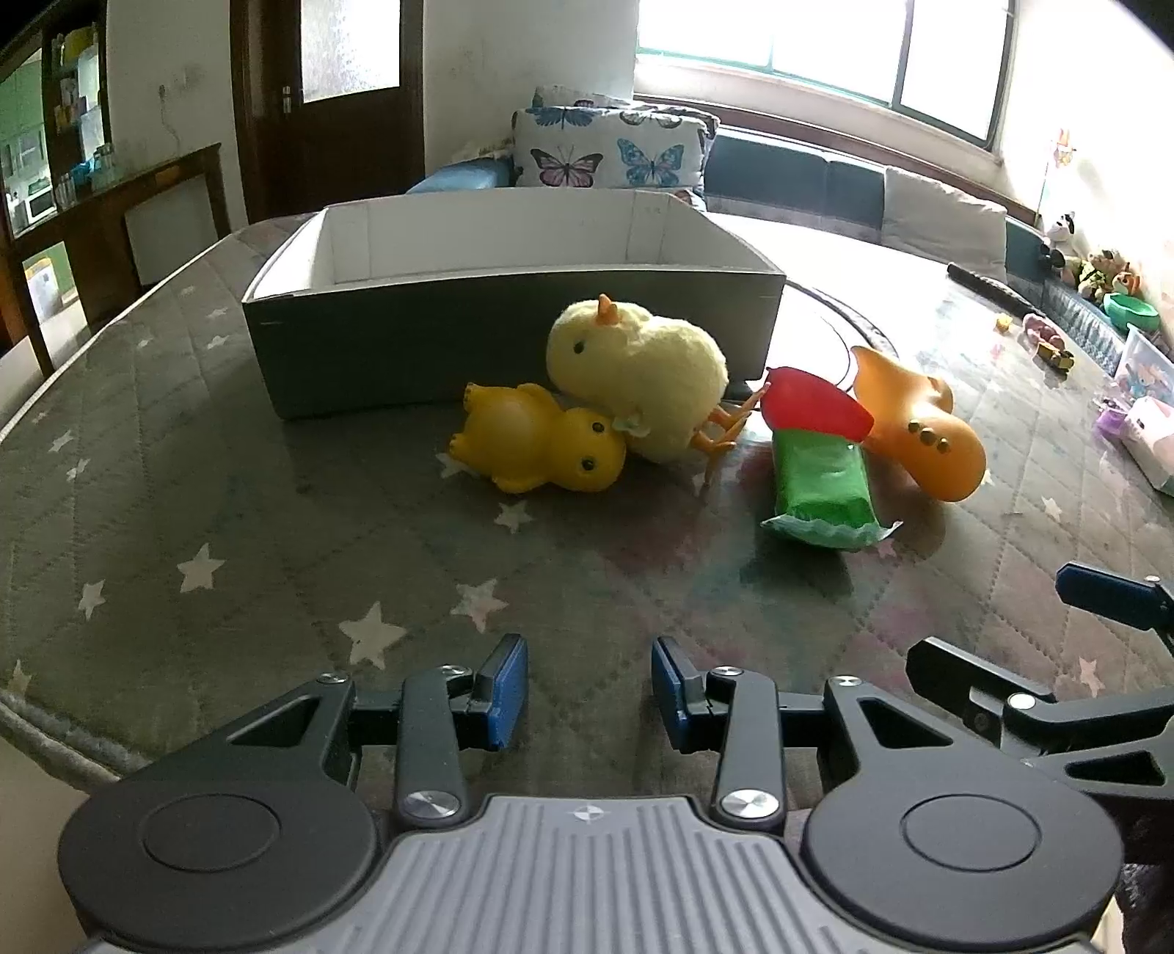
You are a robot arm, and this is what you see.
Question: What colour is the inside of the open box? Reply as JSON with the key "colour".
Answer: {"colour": "white"}

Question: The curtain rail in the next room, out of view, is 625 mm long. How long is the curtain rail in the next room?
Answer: 625 mm

Question: i need the depth for the desk seen at (184, 456)
Answer in cm.
Answer: 23.1 cm

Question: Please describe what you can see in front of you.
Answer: Several small toys and a wrapped packet lie beside an open box on a quilted cover, with a sofa, a door and a bright window behind them.

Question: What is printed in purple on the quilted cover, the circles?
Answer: No, they're pale stars.

Question: How long does the fluffy plush chick seen at (638, 374) measure from end to end? Answer in cm.
Answer: 8.6 cm

